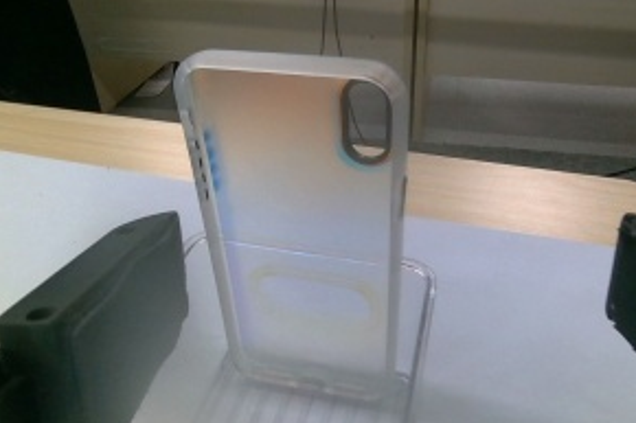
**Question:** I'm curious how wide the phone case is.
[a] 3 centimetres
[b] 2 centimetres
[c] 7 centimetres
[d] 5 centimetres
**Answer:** c

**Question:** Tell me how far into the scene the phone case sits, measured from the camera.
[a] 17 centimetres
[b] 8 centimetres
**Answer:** a

